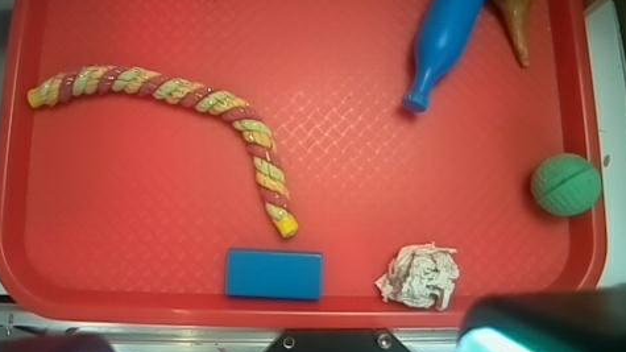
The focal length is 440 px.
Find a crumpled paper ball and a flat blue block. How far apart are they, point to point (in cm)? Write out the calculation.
Crumpled paper ball: at (421, 276), depth ≈ 26.4 cm
Flat blue block: at (276, 273), depth ≈ 27.9 cm
Gap in the image plane ≈ 8.9 cm
Depth gap = 27.9 - 26.4 = 1.5 cm
Total distance = sqrt(gap in the image plane^2 + depth gap^2) = sqrt(8.9^2 + 1.5^2) = 9.0 cm
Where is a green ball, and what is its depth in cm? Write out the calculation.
Location: (566, 183)
Opposite edges: (531, 185), (601, 185)
Size in the image = 601 - 531 = 70 px
Physical size ≈ 4.2 cm
Distance = focal length * physical size / size in the image = 440 * 4.2 / 70 = 26.4 cm
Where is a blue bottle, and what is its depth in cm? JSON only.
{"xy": [447, 33], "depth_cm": 28.6}
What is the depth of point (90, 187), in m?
0.29
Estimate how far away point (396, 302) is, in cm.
28.3
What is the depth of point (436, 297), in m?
0.27
